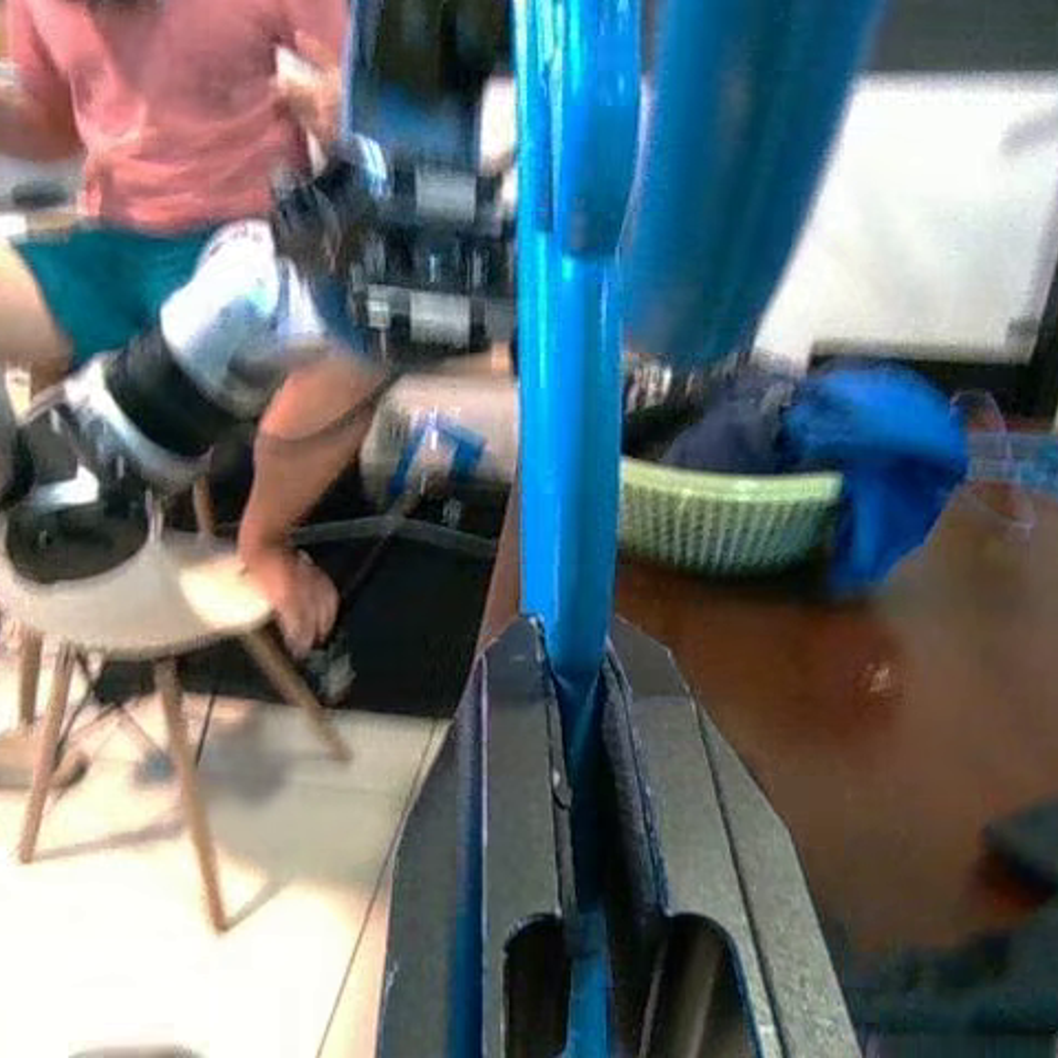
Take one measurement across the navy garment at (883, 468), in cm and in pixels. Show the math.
True size ≈ 13.2 cm
Opposite edges: (850, 368), (911, 550)
Size in pixels = √((911 - 850)² + (550 - 368)²) = 192 px
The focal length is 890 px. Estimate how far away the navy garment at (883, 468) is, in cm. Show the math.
Depth = focal length · true size / size in pixels = 890 · 13.2 / 192 = 61.2 cm
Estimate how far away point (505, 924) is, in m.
0.063
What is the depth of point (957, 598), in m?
0.570
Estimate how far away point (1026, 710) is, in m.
0.460
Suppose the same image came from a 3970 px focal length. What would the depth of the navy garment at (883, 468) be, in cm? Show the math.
Depth = focal length · true size / size in pixels = 3970 · 13.2 / 192 = 272.9 cm
